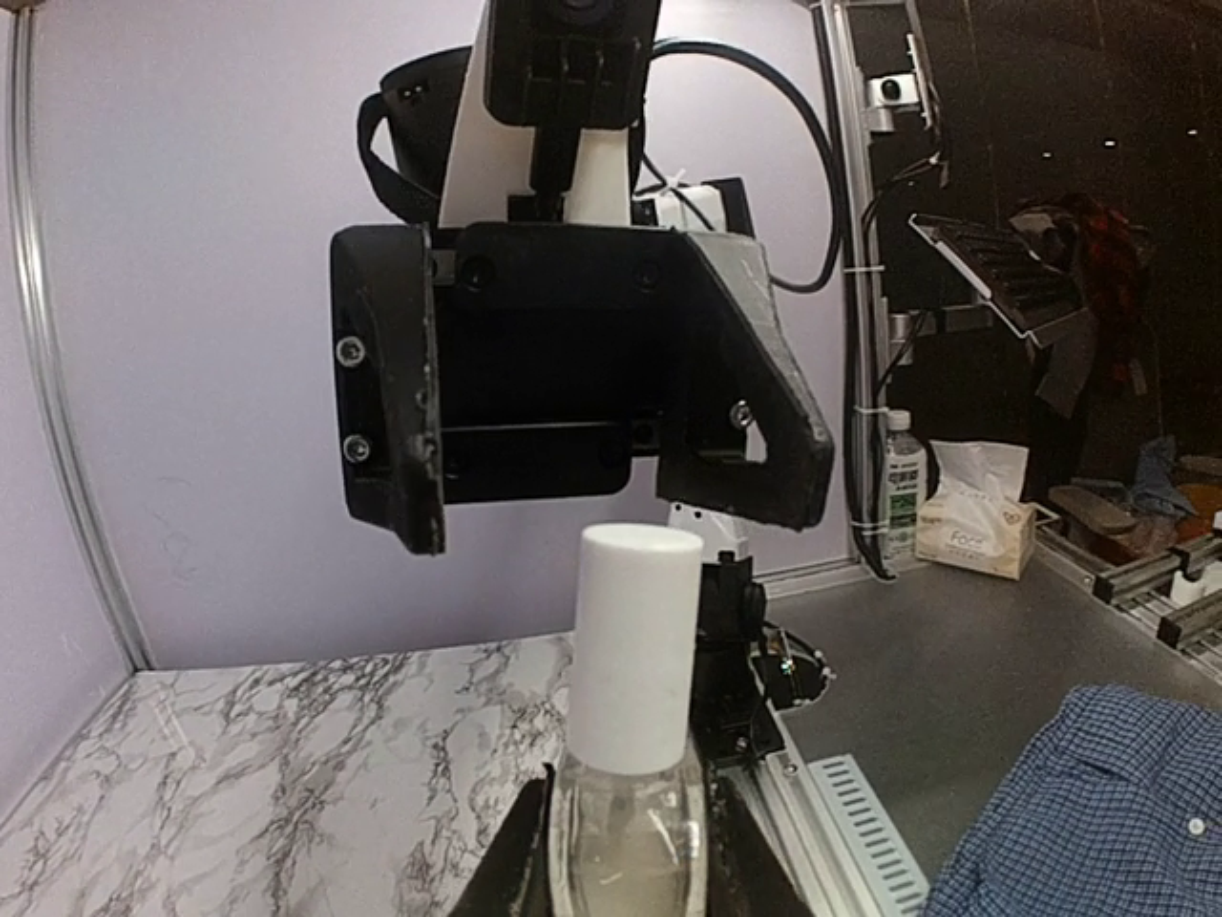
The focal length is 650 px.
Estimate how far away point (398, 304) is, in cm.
10.1
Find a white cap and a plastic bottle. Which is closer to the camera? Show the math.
White cap: pixel (638, 591), depth ≈ 7.5 cm
Plastic bottle: pixel (905, 453), depth ≈ 73.7 cm
Depths: 7.5 < 73.7
Closer to the camera: white cap
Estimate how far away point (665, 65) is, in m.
0.61
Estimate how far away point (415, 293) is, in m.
0.10
